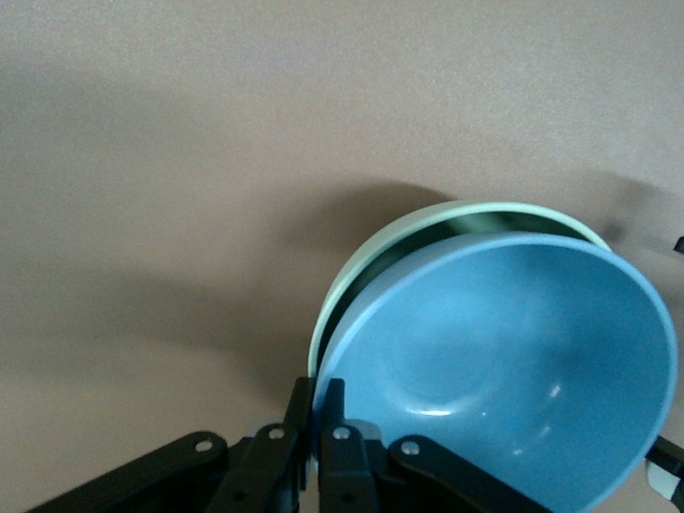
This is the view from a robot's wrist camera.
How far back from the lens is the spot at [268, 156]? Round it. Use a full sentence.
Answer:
The z-distance from the camera to the spot at [268, 156] is 18 cm.
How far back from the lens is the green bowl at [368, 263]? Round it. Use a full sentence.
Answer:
The z-distance from the camera to the green bowl at [368, 263] is 16 cm.
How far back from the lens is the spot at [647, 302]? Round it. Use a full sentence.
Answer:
The z-distance from the camera to the spot at [647, 302] is 14 cm.
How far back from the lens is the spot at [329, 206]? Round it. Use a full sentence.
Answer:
The z-distance from the camera to the spot at [329, 206] is 19 cm.
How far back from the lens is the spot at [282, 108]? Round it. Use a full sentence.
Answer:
The z-distance from the camera to the spot at [282, 108] is 18 cm.
